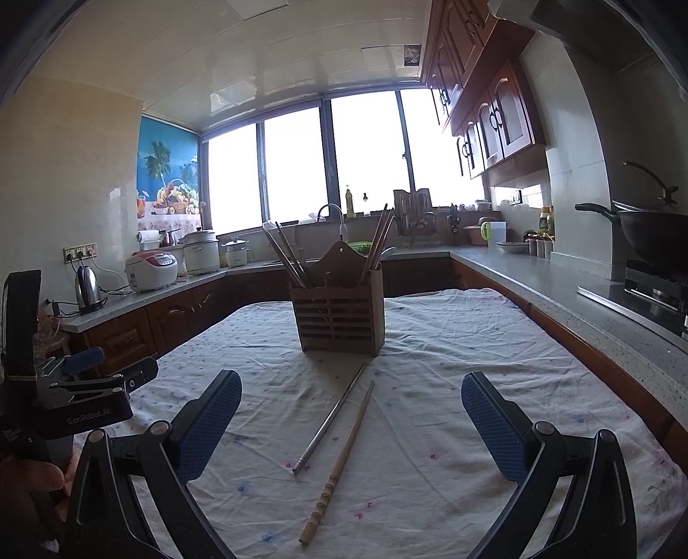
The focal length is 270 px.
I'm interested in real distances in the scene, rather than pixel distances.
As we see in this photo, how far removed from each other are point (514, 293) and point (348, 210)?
1654 mm

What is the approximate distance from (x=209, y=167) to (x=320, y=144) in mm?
1220

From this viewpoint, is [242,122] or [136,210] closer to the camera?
[136,210]

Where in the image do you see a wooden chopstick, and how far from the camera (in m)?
[341,460], 0.213 m

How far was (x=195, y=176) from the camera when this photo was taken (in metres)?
2.159

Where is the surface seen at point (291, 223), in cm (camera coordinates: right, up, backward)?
(-49.9, 61.2, -219.3)

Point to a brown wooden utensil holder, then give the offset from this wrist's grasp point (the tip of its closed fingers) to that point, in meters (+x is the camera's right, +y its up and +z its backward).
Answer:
(338, 318), offset (-0.020, -0.004, -0.311)

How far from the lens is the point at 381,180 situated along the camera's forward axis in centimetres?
208.7

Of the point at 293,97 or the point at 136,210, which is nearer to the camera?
the point at 136,210

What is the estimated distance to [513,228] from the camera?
1.573 metres

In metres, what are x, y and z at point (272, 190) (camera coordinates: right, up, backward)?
(-0.711, 0.960, -2.250)

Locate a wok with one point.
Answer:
(653,232)

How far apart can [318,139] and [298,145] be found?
0.659 ft

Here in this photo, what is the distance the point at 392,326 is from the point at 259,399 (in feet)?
1.039

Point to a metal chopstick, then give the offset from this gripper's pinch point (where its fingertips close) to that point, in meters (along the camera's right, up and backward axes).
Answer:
(328,419), offset (-0.025, -0.106, -0.148)

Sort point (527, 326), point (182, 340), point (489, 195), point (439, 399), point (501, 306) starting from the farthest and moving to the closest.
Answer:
point (489, 195), point (182, 340), point (501, 306), point (527, 326), point (439, 399)

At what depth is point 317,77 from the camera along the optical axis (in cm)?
166.3

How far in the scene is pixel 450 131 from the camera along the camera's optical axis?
166.7 centimetres

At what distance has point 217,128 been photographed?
2105 millimetres

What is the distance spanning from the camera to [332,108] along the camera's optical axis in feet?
6.501

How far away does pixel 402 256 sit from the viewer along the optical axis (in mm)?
1469
